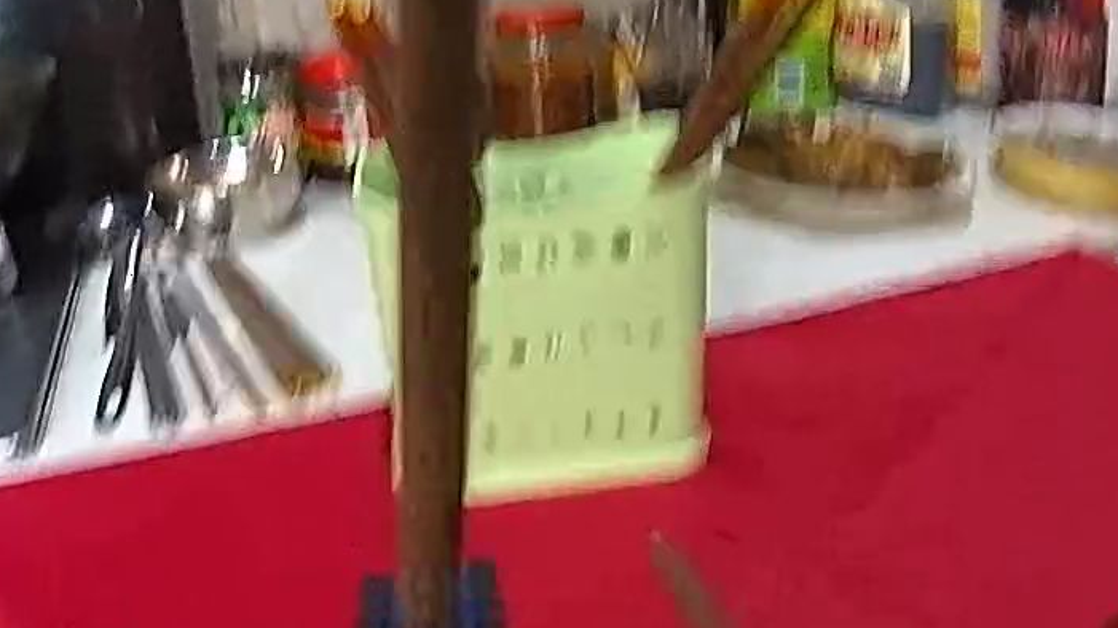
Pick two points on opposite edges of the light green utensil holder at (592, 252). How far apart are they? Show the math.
Physical size ≈ 16.0 cm
Opposite edges: (584, 133), (587, 488)
Size in pixels = √((587 − 584)² + (488 − 133)²) = 355 px
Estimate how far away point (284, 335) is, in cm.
59.4
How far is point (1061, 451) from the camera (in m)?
0.386
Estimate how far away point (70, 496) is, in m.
0.456
